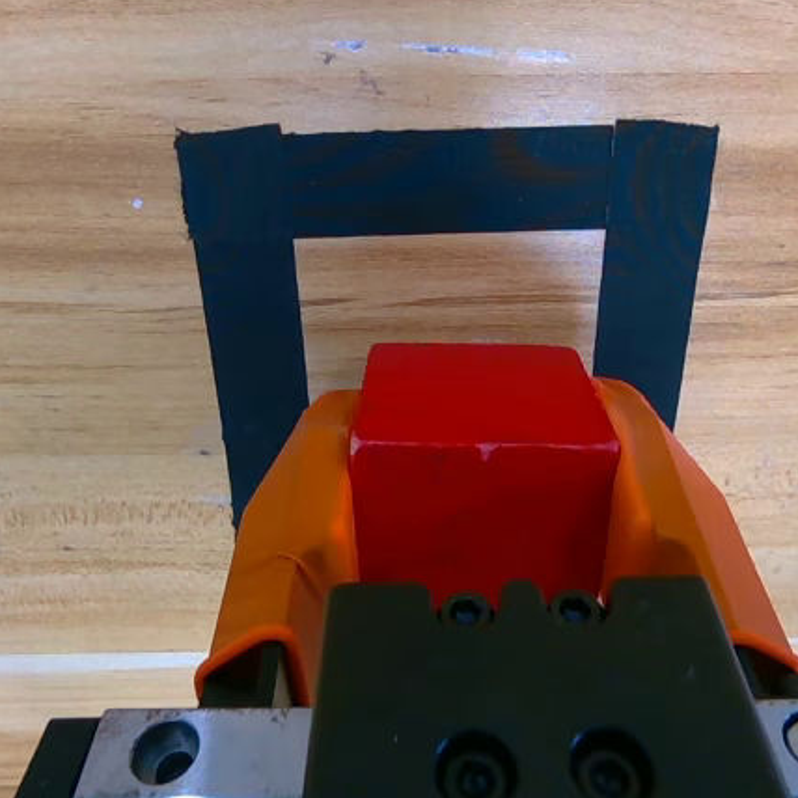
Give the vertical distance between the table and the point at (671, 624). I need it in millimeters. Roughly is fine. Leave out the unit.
87
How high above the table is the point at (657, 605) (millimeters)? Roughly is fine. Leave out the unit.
85
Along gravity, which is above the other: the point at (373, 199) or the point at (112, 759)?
point at (112, 759)
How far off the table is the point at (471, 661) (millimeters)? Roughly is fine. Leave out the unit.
91
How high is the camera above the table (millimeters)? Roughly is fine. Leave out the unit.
144
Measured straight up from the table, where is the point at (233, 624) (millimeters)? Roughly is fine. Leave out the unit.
76
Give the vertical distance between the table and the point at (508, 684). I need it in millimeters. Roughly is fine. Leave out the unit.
94
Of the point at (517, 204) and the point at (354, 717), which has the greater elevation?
point at (354, 717)
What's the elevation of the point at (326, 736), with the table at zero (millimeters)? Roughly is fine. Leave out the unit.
99
